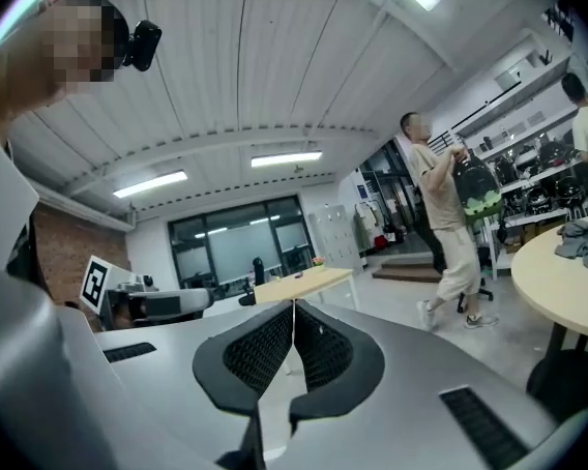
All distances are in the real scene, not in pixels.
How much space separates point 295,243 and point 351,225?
1.697 meters

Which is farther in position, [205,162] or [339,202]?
[339,202]

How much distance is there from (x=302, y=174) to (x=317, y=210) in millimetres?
1062

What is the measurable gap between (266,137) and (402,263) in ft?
10.642

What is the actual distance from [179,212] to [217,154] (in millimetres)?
2000

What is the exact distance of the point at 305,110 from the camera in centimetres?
176.3

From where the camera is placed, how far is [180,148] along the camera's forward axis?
5.066 ft

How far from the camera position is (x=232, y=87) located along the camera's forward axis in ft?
3.789

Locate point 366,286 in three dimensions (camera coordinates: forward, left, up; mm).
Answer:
(2826, -1419, -1009)

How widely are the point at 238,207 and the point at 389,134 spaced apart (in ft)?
12.409

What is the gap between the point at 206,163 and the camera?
227.8cm

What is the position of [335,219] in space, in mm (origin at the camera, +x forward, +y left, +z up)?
(3679, -1015, 358)

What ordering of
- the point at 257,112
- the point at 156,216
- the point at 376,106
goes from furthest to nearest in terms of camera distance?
the point at 156,216, the point at 376,106, the point at 257,112

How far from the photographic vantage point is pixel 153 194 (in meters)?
2.446

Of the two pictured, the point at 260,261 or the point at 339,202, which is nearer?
the point at 260,261

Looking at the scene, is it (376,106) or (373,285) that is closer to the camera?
(376,106)

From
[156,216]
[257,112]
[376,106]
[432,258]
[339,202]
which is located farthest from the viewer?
[339,202]

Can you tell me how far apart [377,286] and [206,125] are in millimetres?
3673

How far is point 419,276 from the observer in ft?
6.774

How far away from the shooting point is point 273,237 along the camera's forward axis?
4.008m

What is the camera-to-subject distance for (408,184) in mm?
5561

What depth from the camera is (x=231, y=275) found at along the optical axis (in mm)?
3570

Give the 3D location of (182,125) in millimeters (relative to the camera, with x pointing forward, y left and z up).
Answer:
(1370, 1339, 1297)
